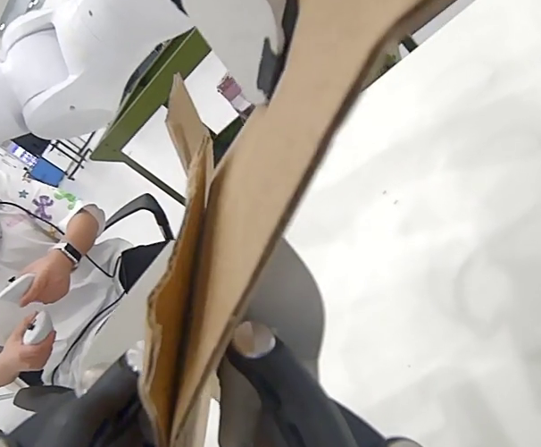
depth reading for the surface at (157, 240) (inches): 38.5
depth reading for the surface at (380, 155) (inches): 18.5
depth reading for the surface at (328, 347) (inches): 15.0
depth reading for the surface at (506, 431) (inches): 9.7
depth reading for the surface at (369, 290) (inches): 15.0
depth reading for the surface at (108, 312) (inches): 34.1
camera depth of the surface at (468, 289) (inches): 12.3
